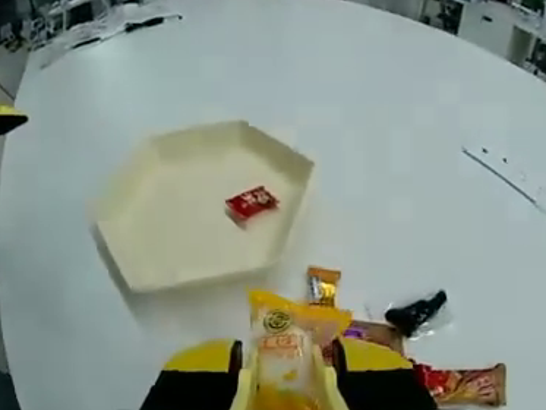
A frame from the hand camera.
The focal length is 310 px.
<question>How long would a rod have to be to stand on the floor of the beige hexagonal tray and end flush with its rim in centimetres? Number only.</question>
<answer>2.6</answer>
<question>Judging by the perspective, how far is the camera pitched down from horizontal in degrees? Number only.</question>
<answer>48</answer>
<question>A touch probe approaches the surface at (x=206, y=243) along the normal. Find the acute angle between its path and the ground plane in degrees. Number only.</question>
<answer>89</answer>
